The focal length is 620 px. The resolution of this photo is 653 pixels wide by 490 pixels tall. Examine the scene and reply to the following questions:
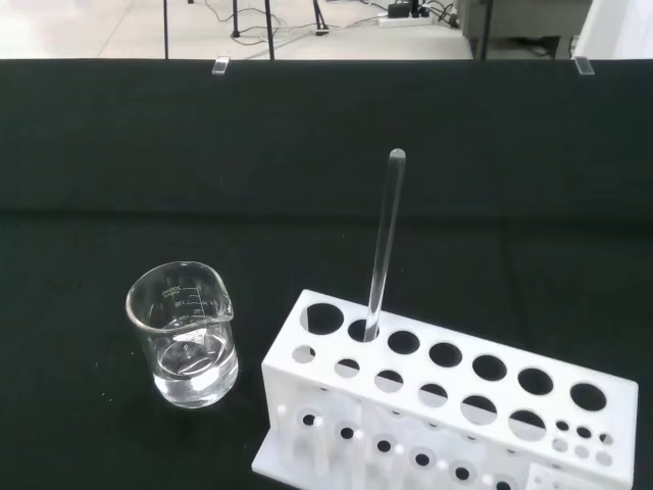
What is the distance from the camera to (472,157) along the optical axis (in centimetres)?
70.6

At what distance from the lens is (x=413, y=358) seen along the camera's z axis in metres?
0.41

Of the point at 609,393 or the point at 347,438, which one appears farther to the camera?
the point at 347,438

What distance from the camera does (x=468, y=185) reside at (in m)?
0.67

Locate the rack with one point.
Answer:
(281, 408)

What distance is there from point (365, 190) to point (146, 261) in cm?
23.8

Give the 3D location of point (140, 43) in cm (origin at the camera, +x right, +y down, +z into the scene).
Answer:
(-76.0, -81.5, 252.4)

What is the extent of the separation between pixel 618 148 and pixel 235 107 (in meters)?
0.46

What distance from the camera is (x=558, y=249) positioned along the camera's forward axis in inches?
23.55

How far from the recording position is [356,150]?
2.372 ft

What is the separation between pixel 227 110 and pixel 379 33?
1944 mm

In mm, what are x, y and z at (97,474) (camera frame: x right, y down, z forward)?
(-165, 163, 448)

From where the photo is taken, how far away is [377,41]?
2.52 meters

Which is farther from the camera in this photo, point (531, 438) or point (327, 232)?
point (327, 232)

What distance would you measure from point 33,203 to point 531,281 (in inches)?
20.19

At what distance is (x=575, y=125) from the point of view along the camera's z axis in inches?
29.46

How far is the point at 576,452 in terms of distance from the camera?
1.177 feet

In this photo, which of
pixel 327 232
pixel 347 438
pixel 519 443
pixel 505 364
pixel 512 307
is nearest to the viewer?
pixel 519 443

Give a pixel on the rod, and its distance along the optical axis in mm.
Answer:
[385,240], 350 mm
